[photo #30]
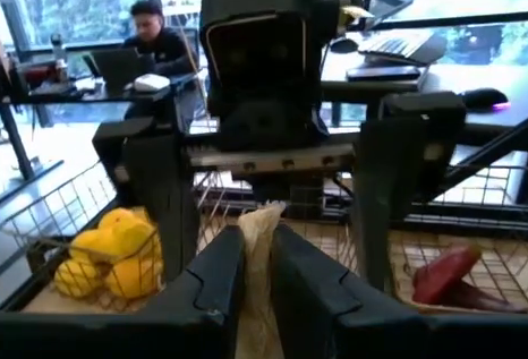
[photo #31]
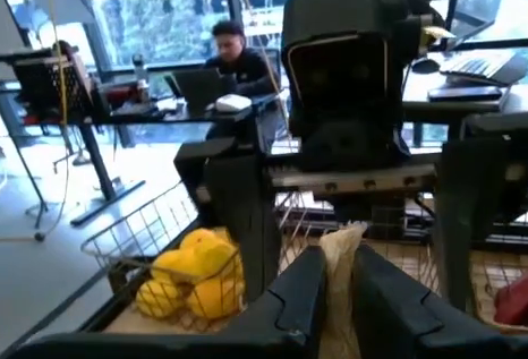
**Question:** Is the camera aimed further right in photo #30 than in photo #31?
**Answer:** yes

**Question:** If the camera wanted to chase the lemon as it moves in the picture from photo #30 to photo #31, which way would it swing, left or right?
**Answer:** right

